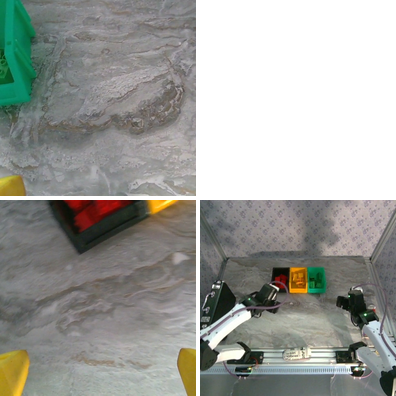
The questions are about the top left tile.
In the tool frame, the green bin at (19,57) is offset from the fingertips by five inches to the left, one inch up and seven inches forward.
